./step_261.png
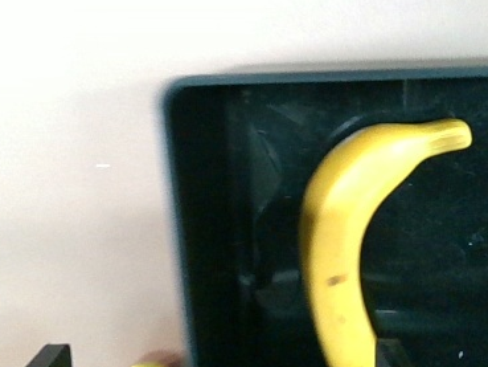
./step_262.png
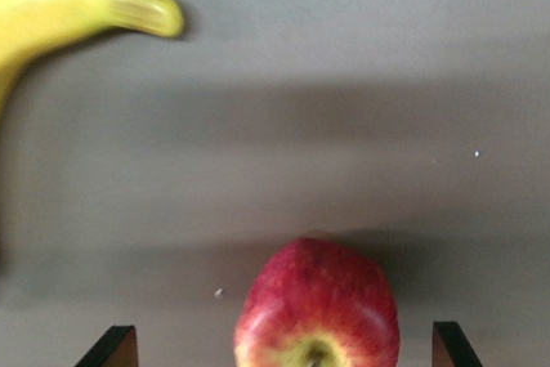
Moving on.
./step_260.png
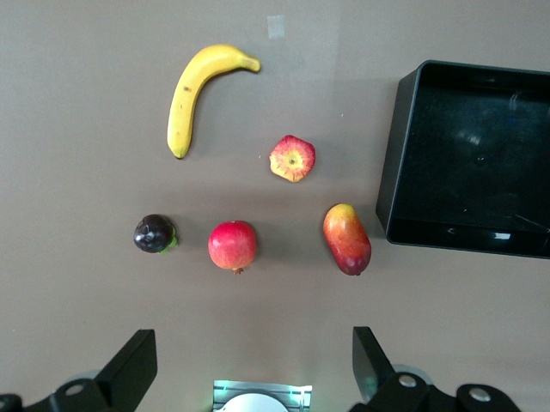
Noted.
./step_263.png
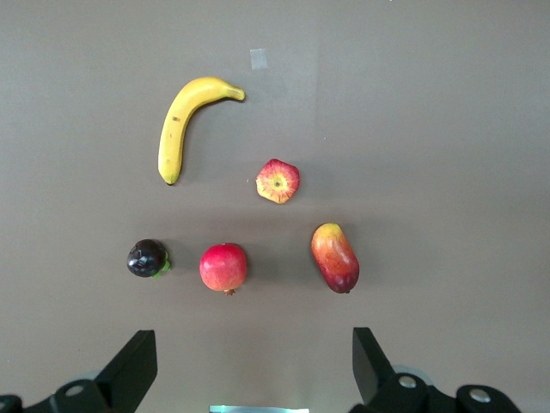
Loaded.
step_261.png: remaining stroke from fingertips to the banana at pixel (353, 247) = 130 mm
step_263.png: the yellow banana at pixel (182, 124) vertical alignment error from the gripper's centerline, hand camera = 161 mm up
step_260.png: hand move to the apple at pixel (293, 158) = 32 mm to the right, then 107 mm up, then 322 mm forward
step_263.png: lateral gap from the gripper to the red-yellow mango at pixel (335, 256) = 100 mm to the right
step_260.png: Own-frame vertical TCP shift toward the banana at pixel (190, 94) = up
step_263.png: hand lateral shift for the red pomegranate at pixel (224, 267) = 74 mm to the left
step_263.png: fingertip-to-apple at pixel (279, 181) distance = 349 mm
